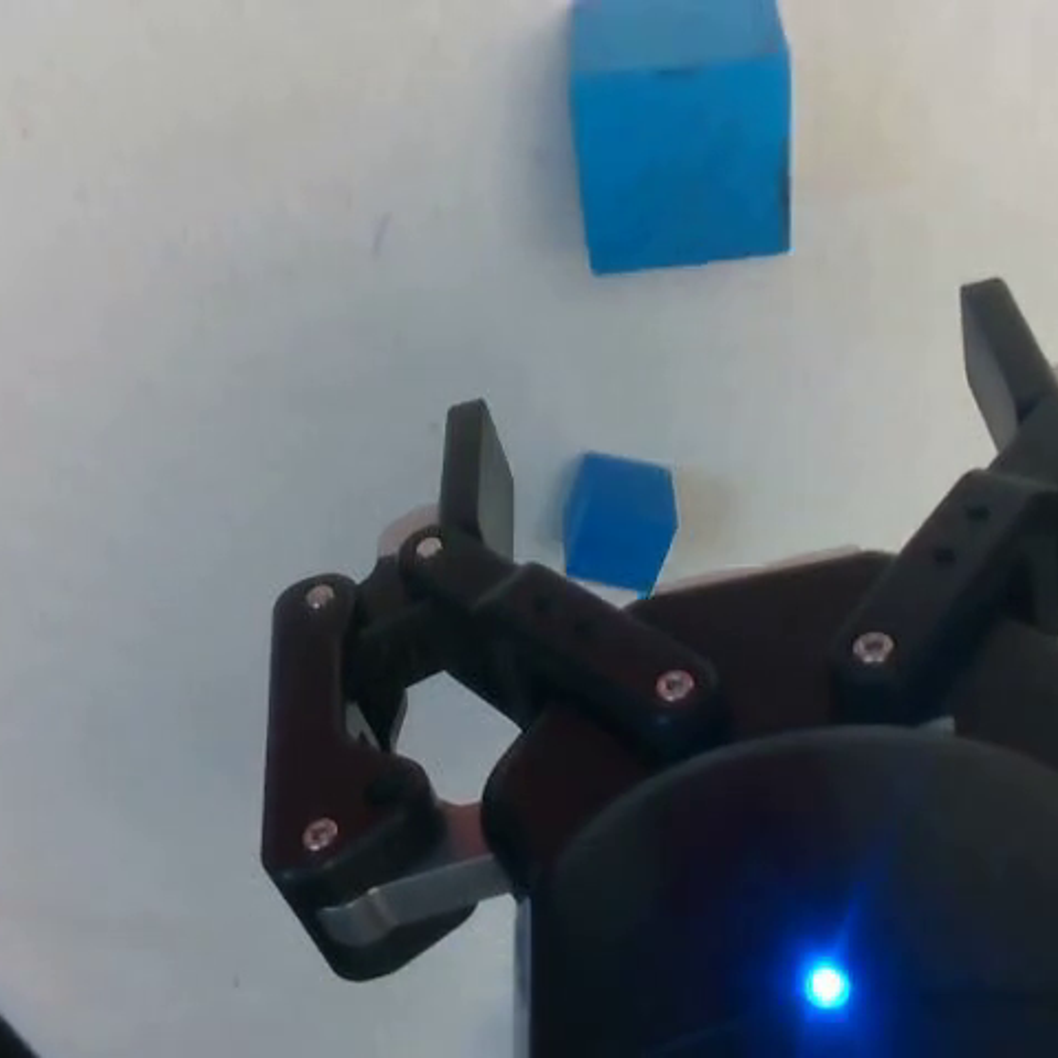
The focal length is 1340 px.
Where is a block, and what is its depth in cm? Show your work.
Position in the image: (679, 82)
Endpoints: (574, 136), (790, 136)
Size in pixels = 790 - 574 = 216 px
Real size ≈ 4.8 cm
Distance from the camera = focal length * real size / size in pixels = 1340 * 4.8 / 216 = 29.8 cm
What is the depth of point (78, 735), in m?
0.515
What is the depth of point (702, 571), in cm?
45.1
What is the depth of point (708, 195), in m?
0.310
